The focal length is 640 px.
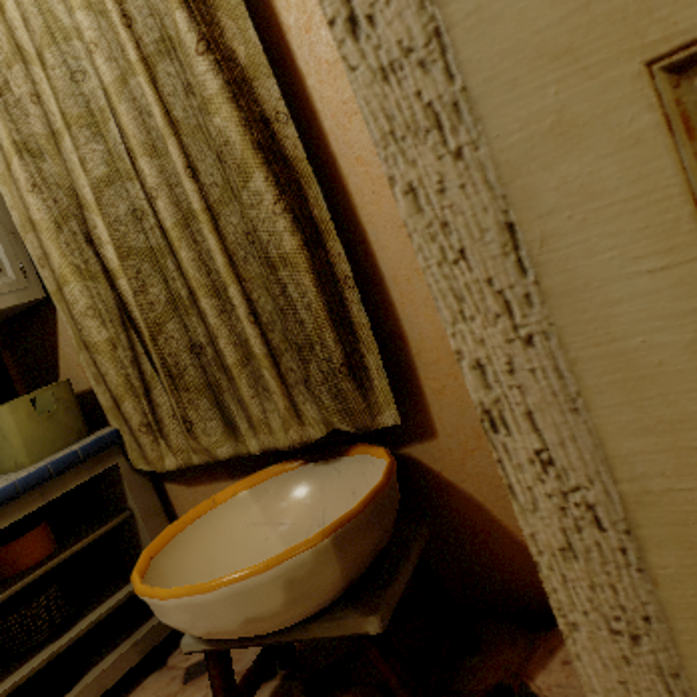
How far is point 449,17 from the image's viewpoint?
1.79 feet

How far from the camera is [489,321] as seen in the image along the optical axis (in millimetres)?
658

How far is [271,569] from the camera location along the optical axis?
134 cm

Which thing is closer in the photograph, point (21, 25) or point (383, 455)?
point (383, 455)

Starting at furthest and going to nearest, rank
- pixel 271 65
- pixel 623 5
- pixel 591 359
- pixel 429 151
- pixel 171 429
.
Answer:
pixel 171 429
pixel 271 65
pixel 429 151
pixel 591 359
pixel 623 5

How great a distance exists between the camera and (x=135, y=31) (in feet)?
5.60

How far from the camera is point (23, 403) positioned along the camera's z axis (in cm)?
226

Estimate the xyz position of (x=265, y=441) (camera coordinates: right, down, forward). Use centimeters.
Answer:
(-25, 27, 197)

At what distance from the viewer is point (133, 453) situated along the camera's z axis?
2.35m

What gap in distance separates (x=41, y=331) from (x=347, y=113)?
1.68m

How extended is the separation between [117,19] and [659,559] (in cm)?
181

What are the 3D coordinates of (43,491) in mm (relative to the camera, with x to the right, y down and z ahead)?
(-980, 451, 2131)

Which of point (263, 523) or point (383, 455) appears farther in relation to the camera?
point (263, 523)

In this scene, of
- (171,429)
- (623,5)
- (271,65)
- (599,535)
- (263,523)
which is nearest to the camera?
(623,5)

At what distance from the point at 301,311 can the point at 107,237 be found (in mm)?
719

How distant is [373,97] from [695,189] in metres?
0.32

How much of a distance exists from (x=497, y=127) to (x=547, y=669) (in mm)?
1429

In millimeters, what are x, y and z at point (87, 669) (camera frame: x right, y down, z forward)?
(-854, 1044, 2214)

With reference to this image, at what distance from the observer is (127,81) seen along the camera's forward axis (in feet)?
5.97

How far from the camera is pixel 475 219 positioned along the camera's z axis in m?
0.63

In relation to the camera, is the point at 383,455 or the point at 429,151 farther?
the point at 383,455

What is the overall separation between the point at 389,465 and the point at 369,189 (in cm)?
70

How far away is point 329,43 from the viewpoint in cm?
154
